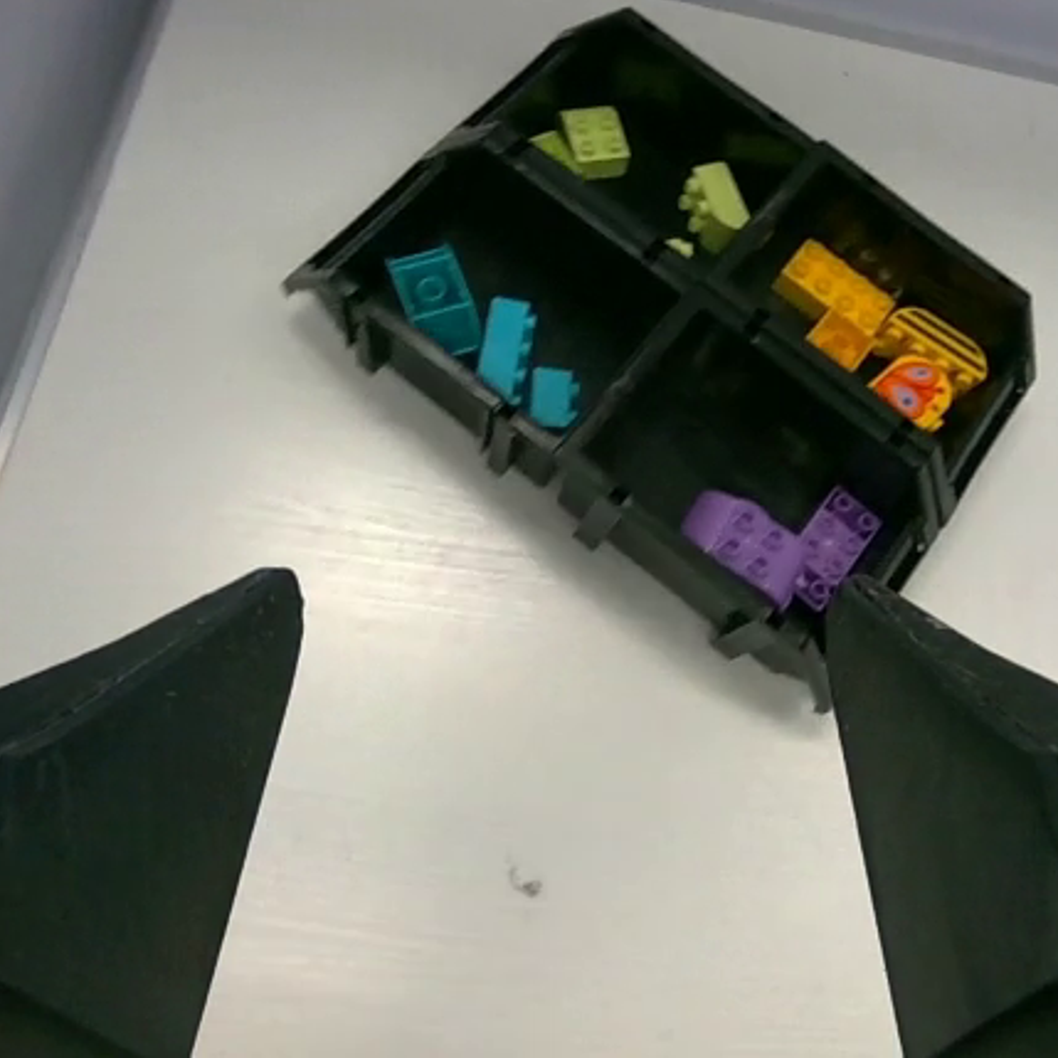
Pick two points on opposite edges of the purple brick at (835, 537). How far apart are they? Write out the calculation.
Real size ≈ 6.2 cm
Edges: (796, 595), (860, 501)
Apparent size = √((860 − 796)² + (595 − 501)²) = 114 px
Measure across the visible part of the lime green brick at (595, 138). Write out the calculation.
Real size ≈ 4.3 cm
Edges: (587, 110), (606, 176)
Apparent size = √((606 − 587)² + (176 − 110)²) = 69 px
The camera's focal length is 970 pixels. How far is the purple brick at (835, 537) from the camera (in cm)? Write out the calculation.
Depth = focal length × real size / apparent size = 970 × 6.2 / 114 = 52.8 cm
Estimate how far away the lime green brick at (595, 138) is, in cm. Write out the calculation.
Depth = focal length × real size / apparent size = 970 × 4.3 / 69 = 60.4 cm
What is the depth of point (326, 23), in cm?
60.2
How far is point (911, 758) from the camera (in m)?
0.11
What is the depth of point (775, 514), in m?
0.52
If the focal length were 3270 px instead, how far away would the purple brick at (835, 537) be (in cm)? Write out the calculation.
Depth = focal length × real size / apparent size = 3270 × 6.2 / 114 = 177.8 cm
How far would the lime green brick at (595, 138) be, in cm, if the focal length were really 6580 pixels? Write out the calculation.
Depth = focal length × real size / apparent size = 6580 × 4.3 / 69 = 410.1 cm
